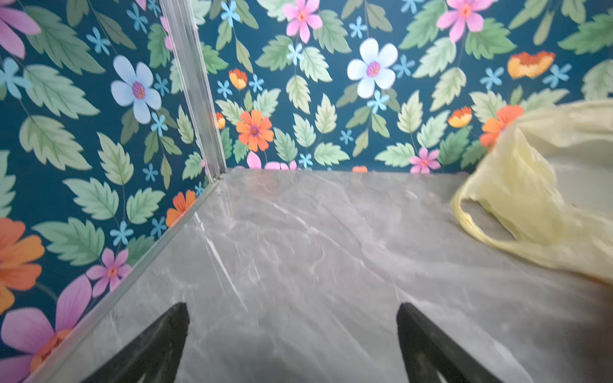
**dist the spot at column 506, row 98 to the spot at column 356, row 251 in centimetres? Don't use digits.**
Thirty-eight centimetres.

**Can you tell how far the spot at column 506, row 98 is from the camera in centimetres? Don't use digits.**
Thirty-seven centimetres.

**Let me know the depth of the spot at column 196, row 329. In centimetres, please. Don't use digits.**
Twenty-one centimetres.

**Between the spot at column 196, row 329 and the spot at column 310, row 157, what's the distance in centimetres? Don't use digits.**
Thirty-seven centimetres.

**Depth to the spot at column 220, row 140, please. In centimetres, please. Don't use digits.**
Fifty-one centimetres.

